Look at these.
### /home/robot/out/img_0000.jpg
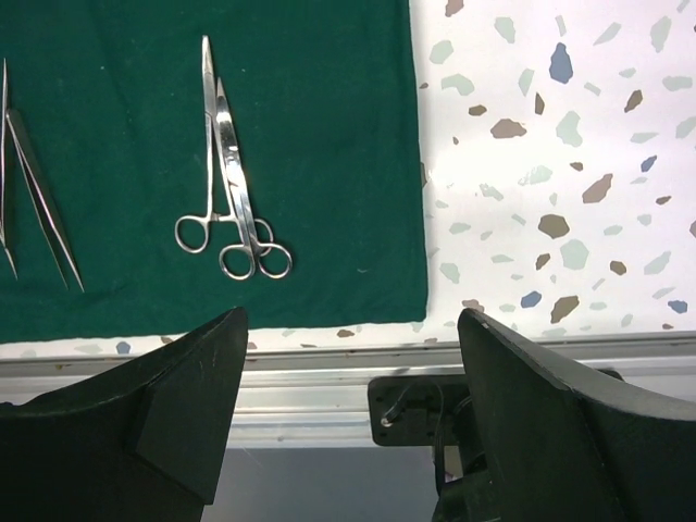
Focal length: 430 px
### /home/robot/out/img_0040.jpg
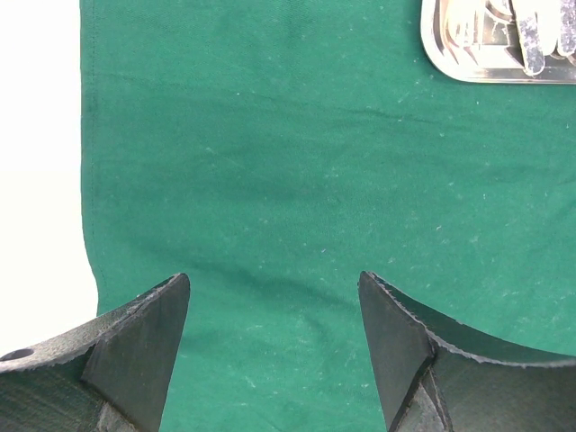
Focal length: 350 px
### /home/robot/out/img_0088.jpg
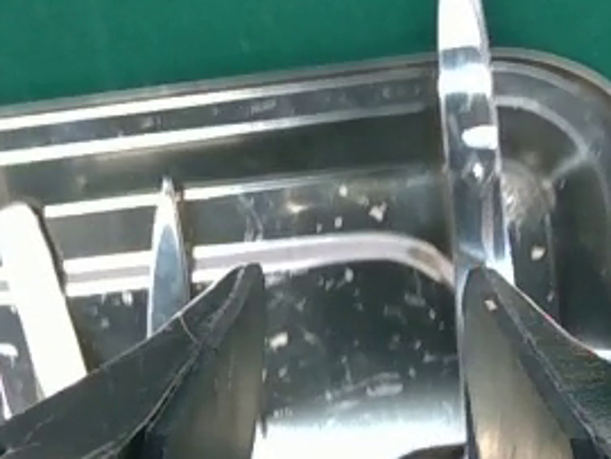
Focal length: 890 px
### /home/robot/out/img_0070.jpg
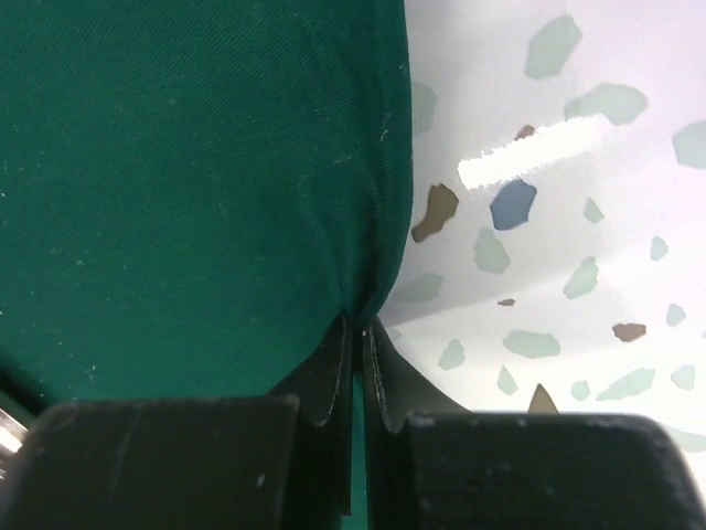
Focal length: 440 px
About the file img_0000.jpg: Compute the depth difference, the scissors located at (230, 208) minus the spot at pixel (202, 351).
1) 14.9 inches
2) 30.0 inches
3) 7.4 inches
3)
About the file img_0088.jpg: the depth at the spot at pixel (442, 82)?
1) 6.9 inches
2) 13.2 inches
1)
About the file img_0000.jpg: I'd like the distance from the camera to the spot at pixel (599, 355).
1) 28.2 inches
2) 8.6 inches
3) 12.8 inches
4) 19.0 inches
3)
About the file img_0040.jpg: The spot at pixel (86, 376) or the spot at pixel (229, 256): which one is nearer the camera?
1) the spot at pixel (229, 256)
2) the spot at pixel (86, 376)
2)
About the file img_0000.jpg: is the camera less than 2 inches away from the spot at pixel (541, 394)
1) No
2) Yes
1)
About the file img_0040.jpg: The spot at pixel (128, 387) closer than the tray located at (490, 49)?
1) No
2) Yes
2)
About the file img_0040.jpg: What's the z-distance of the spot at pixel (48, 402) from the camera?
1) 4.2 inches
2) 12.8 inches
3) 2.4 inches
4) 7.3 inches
3)
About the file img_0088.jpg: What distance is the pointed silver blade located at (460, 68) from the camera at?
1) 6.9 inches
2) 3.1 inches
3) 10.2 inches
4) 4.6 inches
1)
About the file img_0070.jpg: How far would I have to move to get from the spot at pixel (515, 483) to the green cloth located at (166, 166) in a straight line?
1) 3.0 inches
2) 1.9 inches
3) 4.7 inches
3)
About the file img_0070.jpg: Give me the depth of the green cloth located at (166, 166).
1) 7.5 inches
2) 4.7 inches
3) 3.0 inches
2)
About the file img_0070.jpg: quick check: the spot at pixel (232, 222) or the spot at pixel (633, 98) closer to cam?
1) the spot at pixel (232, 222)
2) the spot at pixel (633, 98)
2)
